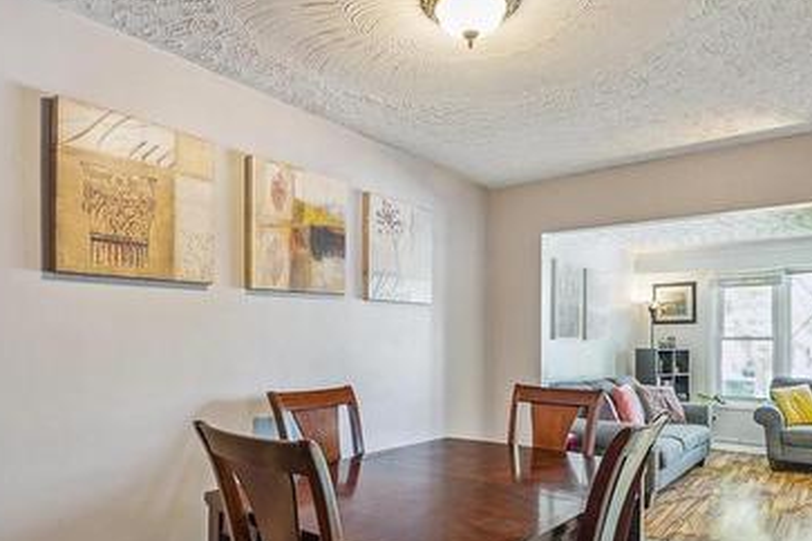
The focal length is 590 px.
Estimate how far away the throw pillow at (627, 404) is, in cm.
478.5
